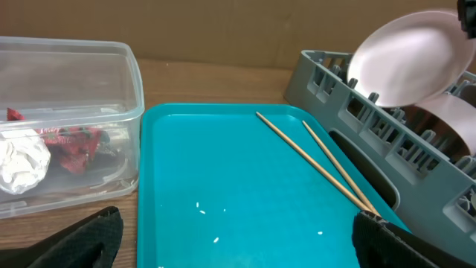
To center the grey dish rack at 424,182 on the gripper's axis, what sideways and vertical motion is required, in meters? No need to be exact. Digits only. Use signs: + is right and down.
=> (0.22, 0.10)
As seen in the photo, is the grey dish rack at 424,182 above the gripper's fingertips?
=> yes
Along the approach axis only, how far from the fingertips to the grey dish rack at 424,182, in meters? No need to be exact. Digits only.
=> 0.16
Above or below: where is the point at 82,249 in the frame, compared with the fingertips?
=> below
